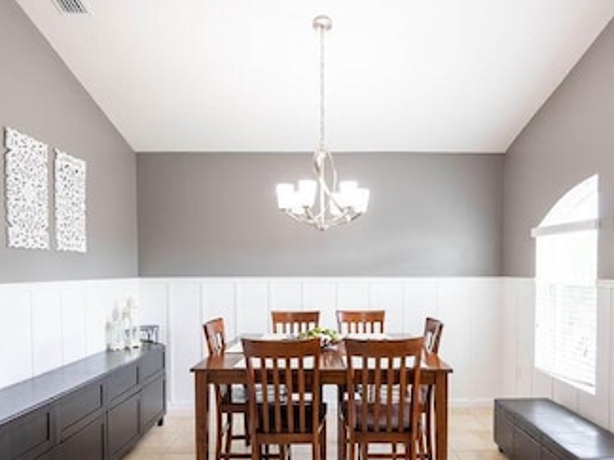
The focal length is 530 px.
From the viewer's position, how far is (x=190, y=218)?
5548mm

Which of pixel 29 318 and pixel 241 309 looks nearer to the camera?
pixel 29 318

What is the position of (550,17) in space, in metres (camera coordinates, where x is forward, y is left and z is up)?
(3.56, -1.59, 1.36)

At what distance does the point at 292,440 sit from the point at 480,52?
3016 mm

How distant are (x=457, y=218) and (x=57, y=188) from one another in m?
3.69

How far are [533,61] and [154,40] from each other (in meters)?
2.75

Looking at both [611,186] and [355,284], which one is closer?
[611,186]

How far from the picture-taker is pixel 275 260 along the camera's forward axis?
5.48 metres

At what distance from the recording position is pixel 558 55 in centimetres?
393

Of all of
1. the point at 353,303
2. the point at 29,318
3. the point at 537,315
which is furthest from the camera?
the point at 353,303

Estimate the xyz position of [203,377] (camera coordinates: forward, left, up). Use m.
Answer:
(2.86, 0.56, -0.82)

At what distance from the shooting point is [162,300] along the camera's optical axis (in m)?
5.45

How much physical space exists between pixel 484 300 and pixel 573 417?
1.93 metres

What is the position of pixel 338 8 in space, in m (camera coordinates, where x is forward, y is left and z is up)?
(3.58, -0.21, 1.40)

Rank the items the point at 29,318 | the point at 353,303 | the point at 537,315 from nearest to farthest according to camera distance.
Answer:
the point at 29,318 → the point at 537,315 → the point at 353,303

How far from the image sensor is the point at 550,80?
4.23 meters

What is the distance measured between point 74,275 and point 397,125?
3.09 m

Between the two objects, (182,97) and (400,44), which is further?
(182,97)

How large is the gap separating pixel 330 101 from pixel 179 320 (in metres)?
2.65

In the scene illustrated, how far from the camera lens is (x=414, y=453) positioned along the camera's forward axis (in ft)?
8.77

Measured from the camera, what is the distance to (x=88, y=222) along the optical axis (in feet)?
14.7

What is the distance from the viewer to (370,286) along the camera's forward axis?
5.39 m

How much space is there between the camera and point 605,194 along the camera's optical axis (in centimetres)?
351
